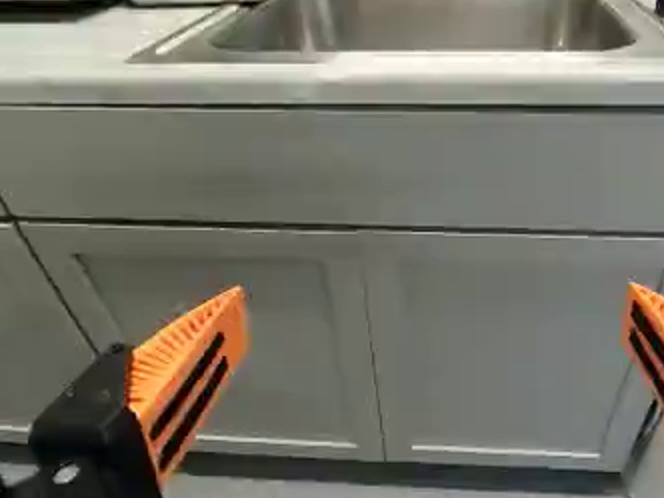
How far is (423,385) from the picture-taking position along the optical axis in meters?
0.761

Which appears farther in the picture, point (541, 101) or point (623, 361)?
point (623, 361)

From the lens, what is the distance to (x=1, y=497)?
12.7 centimetres

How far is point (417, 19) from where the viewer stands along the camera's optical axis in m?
0.841

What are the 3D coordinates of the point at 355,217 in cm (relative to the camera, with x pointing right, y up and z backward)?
(2.9, 3.9, -57.6)

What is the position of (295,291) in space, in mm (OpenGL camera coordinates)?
(-45, -54, -668)

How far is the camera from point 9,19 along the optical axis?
0.775 meters

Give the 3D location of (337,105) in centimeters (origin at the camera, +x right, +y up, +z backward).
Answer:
(0.5, 15.3, -50.2)

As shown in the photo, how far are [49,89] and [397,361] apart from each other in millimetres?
548

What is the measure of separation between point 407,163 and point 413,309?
8.57 inches

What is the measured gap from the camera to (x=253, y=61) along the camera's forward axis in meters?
0.529

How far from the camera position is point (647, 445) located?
77.4 cm

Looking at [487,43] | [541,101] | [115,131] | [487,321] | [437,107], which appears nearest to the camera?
[541,101]

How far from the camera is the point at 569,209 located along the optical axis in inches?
19.57

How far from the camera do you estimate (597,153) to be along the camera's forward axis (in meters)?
0.451

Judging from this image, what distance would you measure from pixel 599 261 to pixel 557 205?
0.097m

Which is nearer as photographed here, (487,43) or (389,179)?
(389,179)

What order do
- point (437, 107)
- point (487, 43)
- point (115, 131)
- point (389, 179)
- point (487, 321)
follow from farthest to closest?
point (487, 43), point (487, 321), point (115, 131), point (389, 179), point (437, 107)

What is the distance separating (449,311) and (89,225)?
0.472 m

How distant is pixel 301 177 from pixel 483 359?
373mm

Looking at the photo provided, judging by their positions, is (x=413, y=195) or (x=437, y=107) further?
(x=413, y=195)

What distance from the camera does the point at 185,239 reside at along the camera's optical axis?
654 millimetres

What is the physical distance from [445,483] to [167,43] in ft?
2.942
